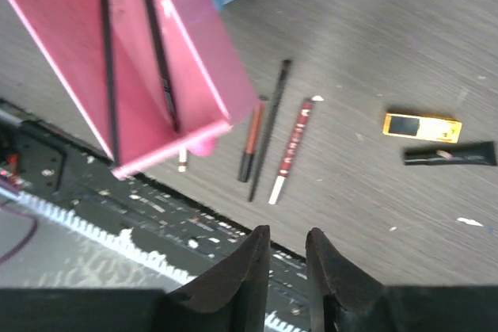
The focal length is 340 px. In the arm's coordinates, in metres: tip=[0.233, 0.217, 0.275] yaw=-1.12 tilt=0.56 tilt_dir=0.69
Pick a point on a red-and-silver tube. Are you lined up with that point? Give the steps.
Red-and-silver tube: pixel (307, 106)
Going straight down, the gripper lands at: (323, 133)
Gap right in the picture ≈ -0.017 m
Gap up in the picture ≈ 0.032 m
Picture right, in the arm's axes = (cos(yaw), sin(yaw)) = (cos(-1.12), sin(-1.12)) = (0.436, -0.900)
Picture up, in the arm's axes = (-sin(yaw), cos(yaw)) = (0.900, 0.436)
Move = gap right × picture right + gap up × picture up = -0.017 × (0.436, -0.900) + 0.032 × (0.900, 0.436) = (0.021, 0.029) m
New position = tip + move = (0.233, 0.217) + (0.021, 0.029) = (0.254, 0.246) m
Distance to move = √(0.021² + 0.029²) = 0.036 m
Lined up (within 0.02 m)? 0.036 ≥ 0.02, so no
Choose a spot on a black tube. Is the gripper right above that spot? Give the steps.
Black tube: pixel (475, 154)
Going straight down, the gripper lands at: (323, 133)
Gap right in the picture ≈ 0.165 m
Gap up in the picture ≈ -0.015 m
Picture right, in the arm's axes = (cos(yaw), sin(yaw)) = (cos(-1.12), sin(-1.12)) = (0.436, -0.900)
Picture up, in the arm's axes = (-sin(yaw), cos(yaw)) = (0.900, 0.436)
Move = gap right × picture right + gap up × picture up = 0.165 × (0.436, -0.900) + (-0.015) × (0.900, 0.436) = (0.058, -0.155) m
New position = tip + move = (0.233, 0.217) + (0.058, -0.155) = (0.291, 0.062) m
Distance to move = √(0.058² + (-0.155)²) = 0.165 m
Lined up (within 0.02 m)? 0.165 ≥ 0.02, so no
